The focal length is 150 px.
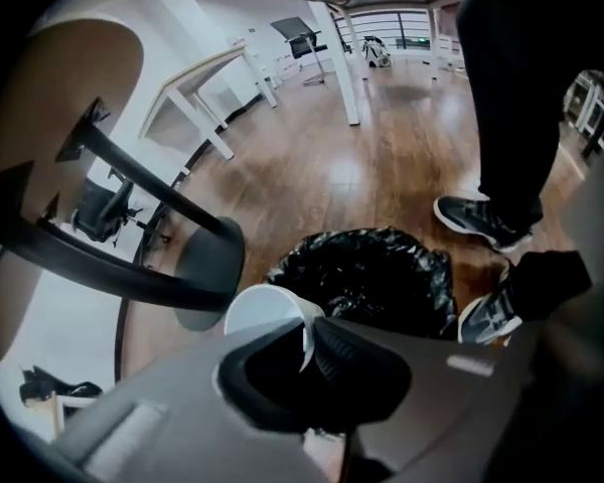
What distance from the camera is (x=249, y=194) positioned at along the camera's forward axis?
2.218ft

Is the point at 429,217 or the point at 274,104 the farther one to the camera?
the point at 274,104

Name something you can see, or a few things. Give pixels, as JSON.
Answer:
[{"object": "white paper cup", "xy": [271, 311]}, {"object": "pale sole", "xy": [457, 227]}]

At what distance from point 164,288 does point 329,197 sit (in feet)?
1.866

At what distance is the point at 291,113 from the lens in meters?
0.938

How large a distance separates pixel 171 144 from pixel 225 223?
4.602 feet

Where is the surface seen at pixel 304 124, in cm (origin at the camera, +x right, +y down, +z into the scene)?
(1.7, -72.3, 80.6)

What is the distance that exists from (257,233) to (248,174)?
16.07 inches

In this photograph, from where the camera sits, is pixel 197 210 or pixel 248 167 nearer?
pixel 197 210

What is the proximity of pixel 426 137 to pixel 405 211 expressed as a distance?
1.495 ft

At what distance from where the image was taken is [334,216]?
493mm

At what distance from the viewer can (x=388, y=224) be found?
1.405 ft

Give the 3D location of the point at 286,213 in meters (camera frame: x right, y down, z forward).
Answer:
(-0.057, -0.103, 0.556)

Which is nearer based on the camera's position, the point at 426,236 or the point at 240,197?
the point at 426,236

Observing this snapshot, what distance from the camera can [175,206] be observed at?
0.473m

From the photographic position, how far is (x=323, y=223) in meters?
0.496

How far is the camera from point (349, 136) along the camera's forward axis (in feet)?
2.088

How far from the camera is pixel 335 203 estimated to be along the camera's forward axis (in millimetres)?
511
